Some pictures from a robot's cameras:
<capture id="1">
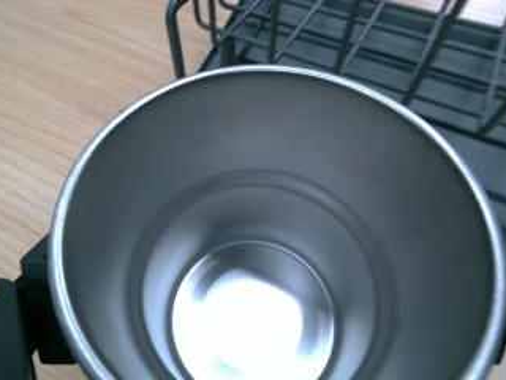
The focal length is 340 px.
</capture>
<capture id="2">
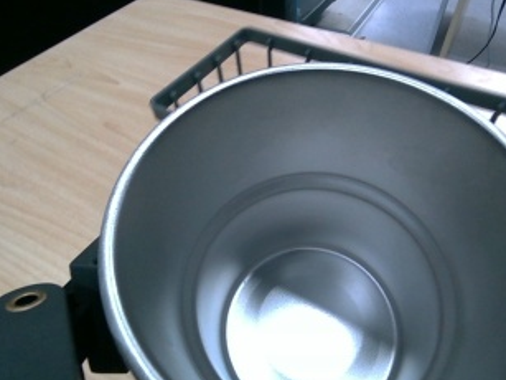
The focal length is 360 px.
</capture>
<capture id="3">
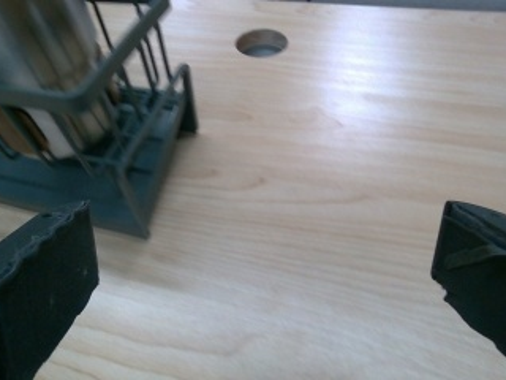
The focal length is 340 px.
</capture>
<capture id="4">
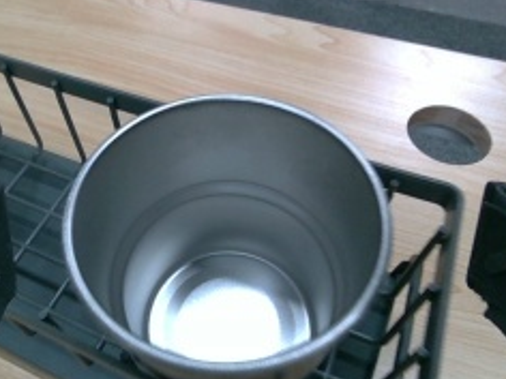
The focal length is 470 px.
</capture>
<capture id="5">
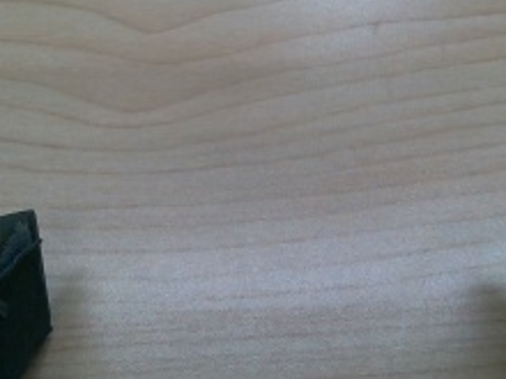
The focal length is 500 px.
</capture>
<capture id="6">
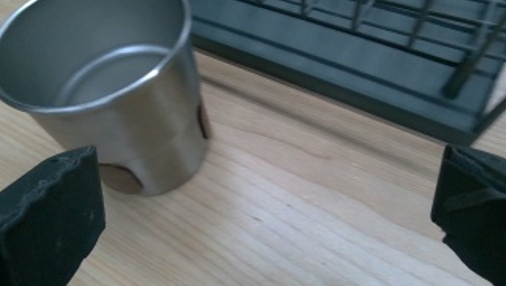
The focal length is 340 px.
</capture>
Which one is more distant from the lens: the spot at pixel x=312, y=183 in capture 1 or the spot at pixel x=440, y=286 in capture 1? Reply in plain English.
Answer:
Ranking the spot at pixel x=312, y=183 in capture 1 and the spot at pixel x=440, y=286 in capture 1 by depth, the farther comes out as the spot at pixel x=312, y=183 in capture 1.
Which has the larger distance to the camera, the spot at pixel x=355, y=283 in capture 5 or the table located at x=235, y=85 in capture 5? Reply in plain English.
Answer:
Checking the spot at pixel x=355, y=283 in capture 5 against the table located at x=235, y=85 in capture 5, the farther from the camera turns out to be the table located at x=235, y=85 in capture 5.
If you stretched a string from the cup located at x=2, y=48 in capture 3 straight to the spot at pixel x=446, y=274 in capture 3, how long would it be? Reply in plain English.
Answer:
Between the cup located at x=2, y=48 in capture 3 and the spot at pixel x=446, y=274 in capture 3, the distance is 16.7 cm.
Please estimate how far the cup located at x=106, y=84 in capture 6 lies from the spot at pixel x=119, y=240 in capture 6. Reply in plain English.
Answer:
distance from the cup located at x=106, y=84 in capture 6 to the spot at pixel x=119, y=240 in capture 6 is roughly 7.7 cm
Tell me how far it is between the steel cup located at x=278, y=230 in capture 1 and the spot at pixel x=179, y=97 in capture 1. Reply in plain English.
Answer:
As the crow flies, the steel cup located at x=278, y=230 in capture 1 to the spot at pixel x=179, y=97 in capture 1 is 5.0 cm.
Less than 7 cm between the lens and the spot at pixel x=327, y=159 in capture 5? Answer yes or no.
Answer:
No.
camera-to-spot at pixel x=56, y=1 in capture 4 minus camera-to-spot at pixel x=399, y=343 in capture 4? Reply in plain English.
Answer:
Taking the spot at pixel x=399, y=343 in capture 4 as the reference, the spot at pixel x=56, y=1 in capture 4 is farther away by 21.3 cm.
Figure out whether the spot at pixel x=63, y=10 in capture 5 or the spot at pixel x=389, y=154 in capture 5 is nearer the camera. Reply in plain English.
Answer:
Comparing the spot at pixel x=389, y=154 in capture 5 and the spot at pixel x=63, y=10 in capture 5, the smaller distance from the camera belongs to the spot at pixel x=389, y=154 in capture 5.
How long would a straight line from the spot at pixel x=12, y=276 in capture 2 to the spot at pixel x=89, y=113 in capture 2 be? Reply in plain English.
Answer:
distance from the spot at pixel x=12, y=276 in capture 2 to the spot at pixel x=89, y=113 in capture 2 is roughly 17.0 cm
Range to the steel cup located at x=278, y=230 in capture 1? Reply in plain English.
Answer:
The distance from the camera to the steel cup located at x=278, y=230 in capture 1 is 10.2 cm.
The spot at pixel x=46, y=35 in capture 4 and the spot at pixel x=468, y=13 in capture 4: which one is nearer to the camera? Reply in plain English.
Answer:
Of the spot at pixel x=46, y=35 in capture 4 and the spot at pixel x=468, y=13 in capture 4, nearest the camera position is the spot at pixel x=46, y=35 in capture 4.
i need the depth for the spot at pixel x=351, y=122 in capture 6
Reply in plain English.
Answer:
The picture puts the spot at pixel x=351, y=122 in capture 6 at a depth of 19.3 cm.
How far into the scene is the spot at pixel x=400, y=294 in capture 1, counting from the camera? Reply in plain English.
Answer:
The spot at pixel x=400, y=294 in capture 1 sits 7.4 cm from the camera.
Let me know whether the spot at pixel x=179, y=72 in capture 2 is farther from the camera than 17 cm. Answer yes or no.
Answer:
Yes.
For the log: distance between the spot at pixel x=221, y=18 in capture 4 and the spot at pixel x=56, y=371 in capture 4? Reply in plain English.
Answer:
The segment joining the spot at pixel x=221, y=18 in capture 4 and the spot at pixel x=56, y=371 in capture 4 has a length of 28.8 cm.
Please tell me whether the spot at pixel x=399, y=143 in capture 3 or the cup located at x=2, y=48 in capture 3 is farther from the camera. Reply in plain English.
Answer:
Of the spot at pixel x=399, y=143 in capture 3 and the cup located at x=2, y=48 in capture 3, the one sitting further away is the spot at pixel x=399, y=143 in capture 3.
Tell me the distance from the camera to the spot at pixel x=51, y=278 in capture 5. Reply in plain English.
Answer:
Relative to the camera, the spot at pixel x=51, y=278 in capture 5 sits at a depth of 9.9 cm.
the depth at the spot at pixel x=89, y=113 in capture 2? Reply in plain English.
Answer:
In camera coordinates, the spot at pixel x=89, y=113 in capture 2 has a depth of 35.6 cm.
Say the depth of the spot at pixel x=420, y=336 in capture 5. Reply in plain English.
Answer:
Relative to the camera, the spot at pixel x=420, y=336 in capture 5 sits at a depth of 9.4 cm.
